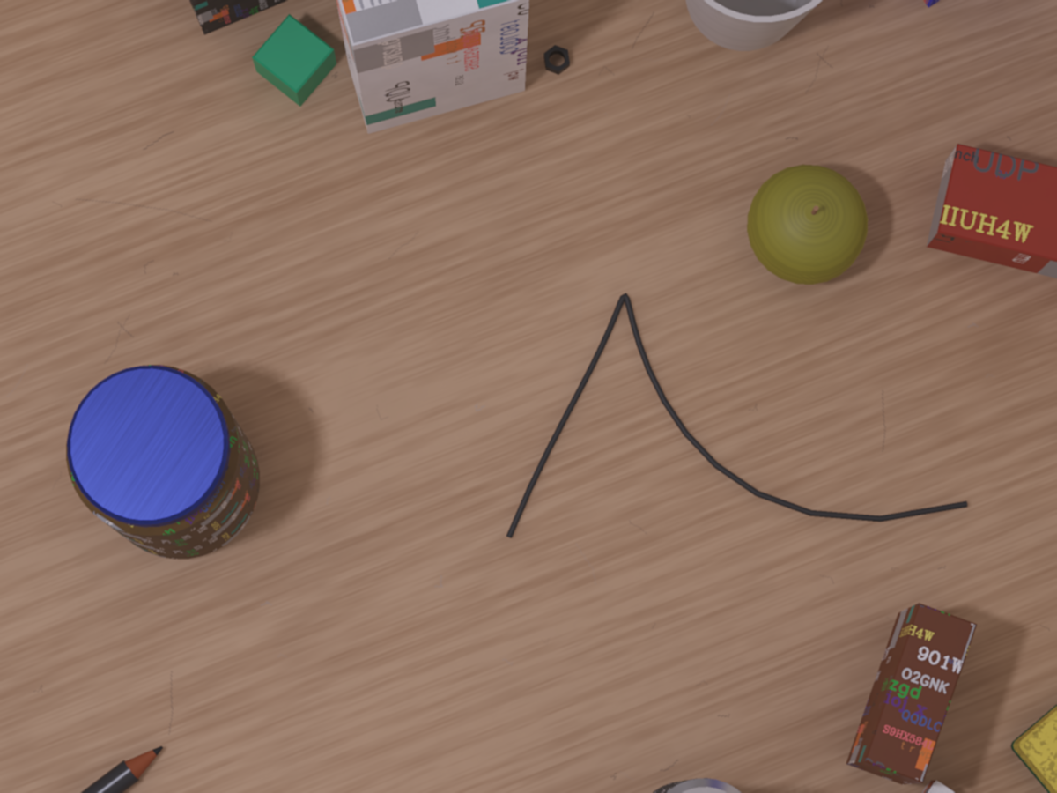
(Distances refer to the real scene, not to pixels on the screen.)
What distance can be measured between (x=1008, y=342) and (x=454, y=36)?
34.4 centimetres

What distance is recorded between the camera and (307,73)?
1.421 metres

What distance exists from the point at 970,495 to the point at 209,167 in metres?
0.434

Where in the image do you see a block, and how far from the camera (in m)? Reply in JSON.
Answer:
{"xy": [294, 60], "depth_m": 1.422}

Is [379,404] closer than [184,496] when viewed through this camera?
No

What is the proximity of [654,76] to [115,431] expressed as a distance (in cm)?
36.7

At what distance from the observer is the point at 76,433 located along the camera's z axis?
1273mm

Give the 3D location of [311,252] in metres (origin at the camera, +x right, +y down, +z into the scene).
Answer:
(-0.114, -0.076, 1.438)

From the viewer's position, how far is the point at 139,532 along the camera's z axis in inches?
50.61

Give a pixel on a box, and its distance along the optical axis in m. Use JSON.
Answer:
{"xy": [911, 694], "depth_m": 1.337}

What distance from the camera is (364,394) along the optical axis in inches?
56.18

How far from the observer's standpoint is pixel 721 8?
135.9 centimetres

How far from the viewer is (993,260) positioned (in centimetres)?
143.6

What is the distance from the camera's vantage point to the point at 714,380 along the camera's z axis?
4.694 ft

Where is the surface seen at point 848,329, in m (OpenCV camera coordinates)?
(0.168, -0.035, 1.436)

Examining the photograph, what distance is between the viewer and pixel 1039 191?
140.8cm

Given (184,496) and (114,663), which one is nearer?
(184,496)

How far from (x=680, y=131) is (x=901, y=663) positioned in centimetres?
31.0
